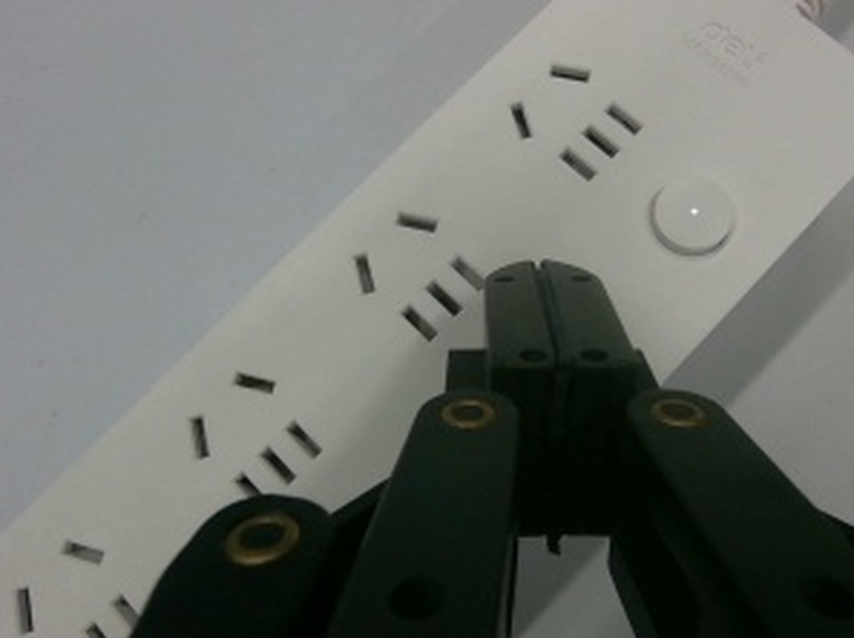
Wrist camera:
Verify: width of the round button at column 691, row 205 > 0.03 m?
Nope.
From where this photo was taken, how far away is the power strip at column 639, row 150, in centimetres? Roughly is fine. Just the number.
12
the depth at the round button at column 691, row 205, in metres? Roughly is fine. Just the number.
0.11
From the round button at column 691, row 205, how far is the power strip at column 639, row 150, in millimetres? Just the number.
15
